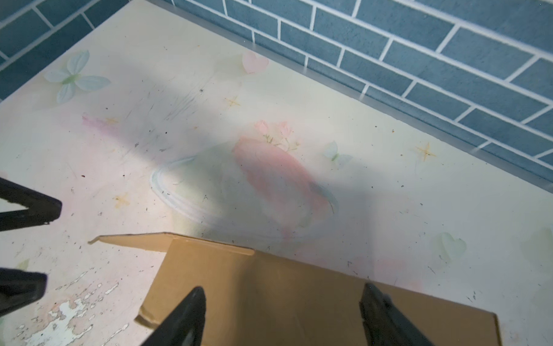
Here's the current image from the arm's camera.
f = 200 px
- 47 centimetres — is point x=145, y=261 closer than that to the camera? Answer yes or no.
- yes
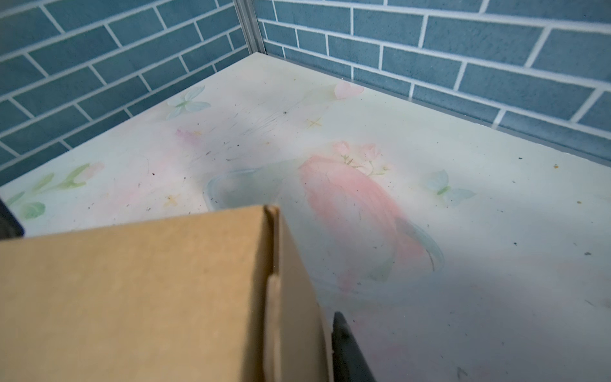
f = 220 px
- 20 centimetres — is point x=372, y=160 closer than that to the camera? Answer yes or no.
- no
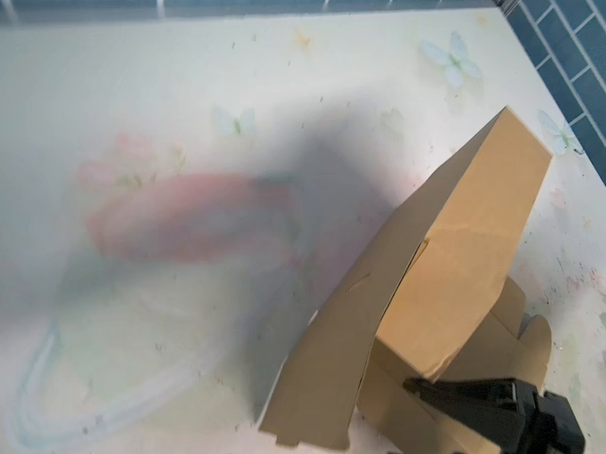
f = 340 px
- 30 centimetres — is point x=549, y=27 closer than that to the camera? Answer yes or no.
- no
